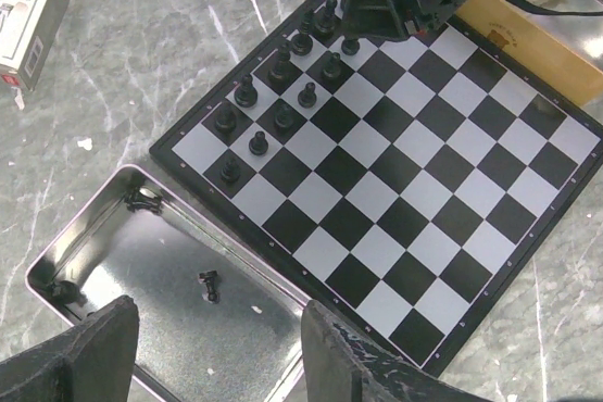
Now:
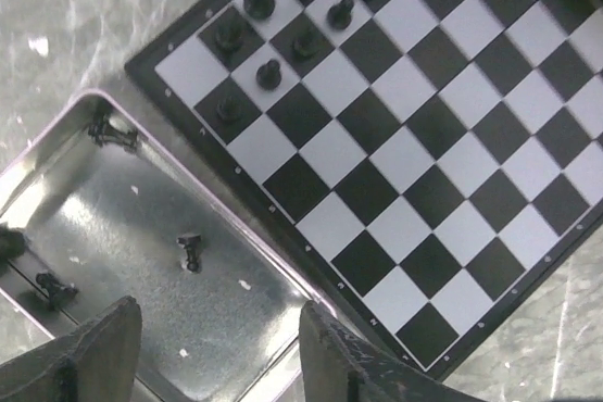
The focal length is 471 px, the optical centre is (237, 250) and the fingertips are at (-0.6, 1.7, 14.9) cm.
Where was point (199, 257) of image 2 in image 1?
[217, 289]
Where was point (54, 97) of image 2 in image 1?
[97, 178]
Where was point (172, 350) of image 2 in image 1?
[200, 369]
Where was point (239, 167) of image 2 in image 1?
[242, 215]
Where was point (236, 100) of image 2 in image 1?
[235, 164]
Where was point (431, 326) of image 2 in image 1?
[419, 329]
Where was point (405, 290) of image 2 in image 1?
[391, 300]
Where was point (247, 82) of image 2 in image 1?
[242, 151]
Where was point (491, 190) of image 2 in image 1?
[450, 213]
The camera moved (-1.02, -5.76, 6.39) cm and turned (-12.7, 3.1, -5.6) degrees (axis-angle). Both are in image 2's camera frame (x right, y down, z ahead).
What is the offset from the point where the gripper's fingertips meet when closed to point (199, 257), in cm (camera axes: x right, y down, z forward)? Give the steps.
In image 1: (217, 289)
Lens distortion: small
Without the rotation = (217, 289) rotated by (12.7, -3.1, 5.6) degrees = (192, 181)
Disparity in y = 181 - 257 = -76 px
Pixels from centre = 181 - 250 = -69 px
Depth = (focal length · move down - pixels from centre · move ahead) / disparity = (471 · (-5.76) - (-69) · 6.39) / (-76) = (-2712.96 - (-440.91)) / (-76) = -2272.05 / (-76) = 29.9 cm
Right of the camera = (x - centre x) · depth / focal length = (199 - 237) · 29.9 / 471 = -2.4 cm
Down from the camera = (y - centre y) · depth / focal length = (257 - 250) · 29.9 / 471 = 0.4 cm
From the fingertips = (right, down, depth) - fingertips = (-2.4, 0.4, 29.9) - (-0.6, 1.7, 14.9) = (-1.8, -1.3, 15.0) cm
Between the fingers? no
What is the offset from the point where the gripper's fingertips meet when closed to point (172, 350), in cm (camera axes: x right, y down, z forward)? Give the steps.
In image 1: (200, 369)
Lens distortion: small
Without the rotation = (200, 369) rotated by (12.7, -3.1, 5.6) degrees = (169, 257)
Disparity in y = 257 - 350 = -93 px
Pixels from centre = 257 - 250 = 7 px
Depth = (focal length · move down - pixels from centre · move ahead) / disparity = (471 · (-5.76) - 7 · 6.39) / (-93) = (-2712.96 - 44.73) / (-93) = -2757.69 / (-93) = 29.7 cm
Right of the camera = (x - centre x) · depth / focal length = (172 - 237) · 29.7 / 471 = -4.1 cm
Down from the camera = (y - centre y) · depth / focal length = (350 - 250) · 29.7 / 471 = 6.3 cm
From the fingertips = (right, down, depth) - fingertips = (-4.1, 6.3, 29.7) - (-0.6, 1.7, 14.9) = (-3.5, 4.6, 14.8) cm
Between the fingers? no
